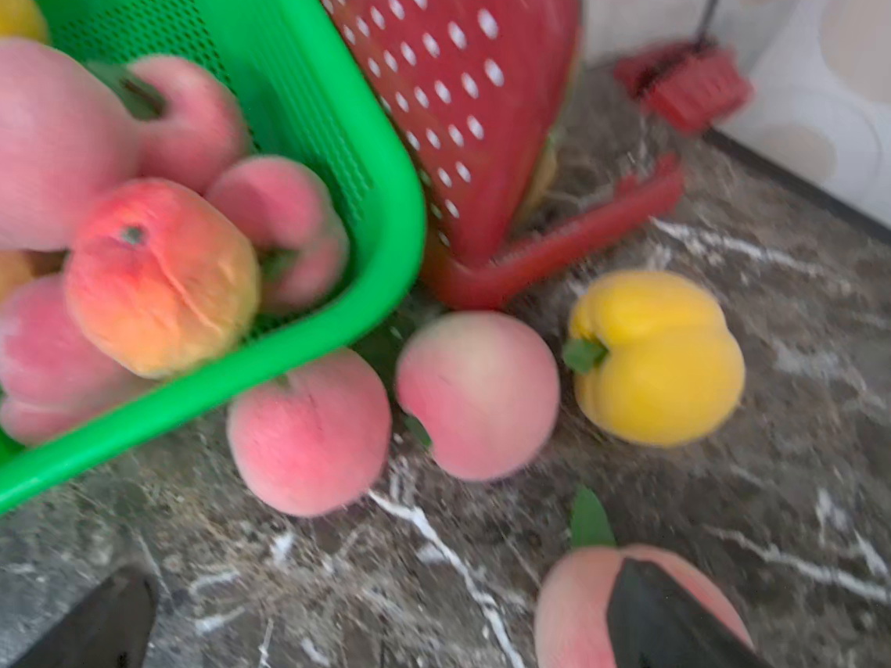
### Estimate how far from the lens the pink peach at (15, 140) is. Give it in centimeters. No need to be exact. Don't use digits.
Nineteen centimetres

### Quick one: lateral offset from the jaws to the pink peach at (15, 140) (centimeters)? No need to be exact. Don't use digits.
Fourteen centimetres left

